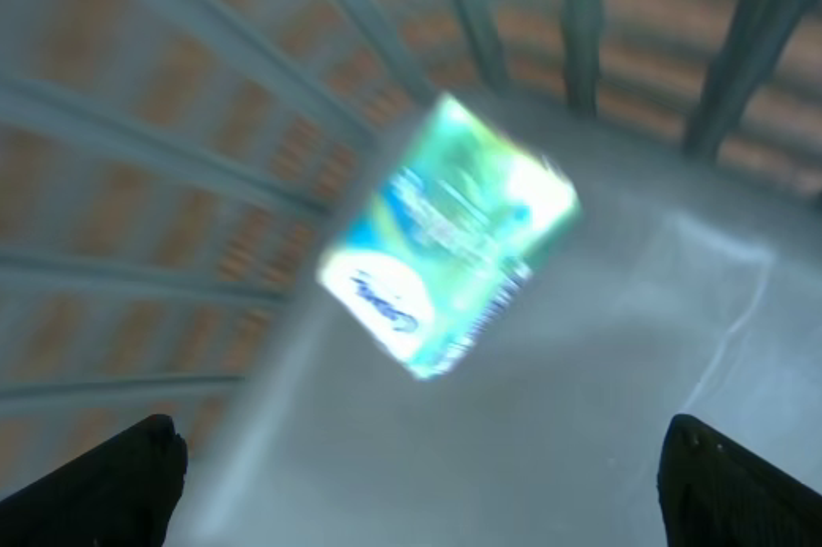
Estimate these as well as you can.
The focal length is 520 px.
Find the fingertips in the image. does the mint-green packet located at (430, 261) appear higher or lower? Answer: In the image, the mint-green packet located at (430, 261) appears higher than the fingertips.
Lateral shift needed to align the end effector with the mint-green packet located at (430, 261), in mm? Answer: Estimate: 11 millimetres right.
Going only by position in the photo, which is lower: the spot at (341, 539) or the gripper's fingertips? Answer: In the photo, the spot at (341, 539) appears lower than the gripper's fingertips.
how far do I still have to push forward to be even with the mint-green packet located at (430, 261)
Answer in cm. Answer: Looks like 8.0 centimetres.
